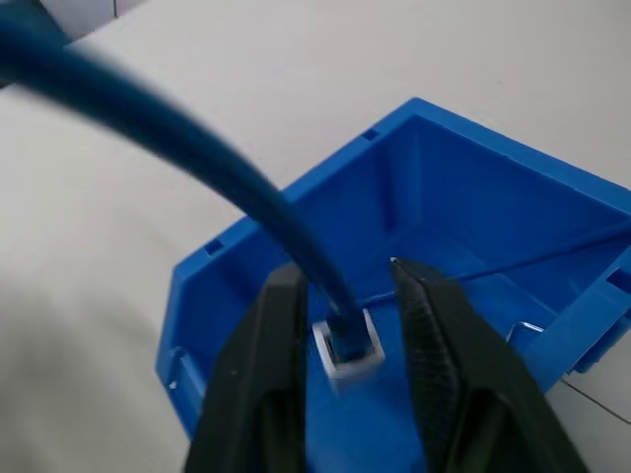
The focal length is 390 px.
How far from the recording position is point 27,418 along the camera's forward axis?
9.19 inches

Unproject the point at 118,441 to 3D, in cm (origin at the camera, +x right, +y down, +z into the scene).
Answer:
(-10.5, 11.1, 21.1)

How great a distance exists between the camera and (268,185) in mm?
63

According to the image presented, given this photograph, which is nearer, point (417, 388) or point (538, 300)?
point (417, 388)

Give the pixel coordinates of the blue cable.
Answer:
(197,149)

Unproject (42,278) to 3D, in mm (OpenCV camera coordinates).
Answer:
(-213, 32, 307)

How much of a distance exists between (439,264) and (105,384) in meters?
0.208

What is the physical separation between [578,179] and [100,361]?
10.72 inches

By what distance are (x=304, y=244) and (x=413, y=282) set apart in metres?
0.026

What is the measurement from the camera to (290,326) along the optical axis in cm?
6.8

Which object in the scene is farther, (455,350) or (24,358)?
(24,358)

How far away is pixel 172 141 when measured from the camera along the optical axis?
49mm

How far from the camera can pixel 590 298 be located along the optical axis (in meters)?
0.115

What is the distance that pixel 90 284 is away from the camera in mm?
289

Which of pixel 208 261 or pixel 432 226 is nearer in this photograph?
pixel 208 261

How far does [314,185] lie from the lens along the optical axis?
0.173 meters

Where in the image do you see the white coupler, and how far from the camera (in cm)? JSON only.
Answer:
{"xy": [347, 354], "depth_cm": 10.3}

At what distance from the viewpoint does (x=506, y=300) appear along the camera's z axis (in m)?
0.190

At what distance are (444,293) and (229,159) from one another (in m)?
0.048
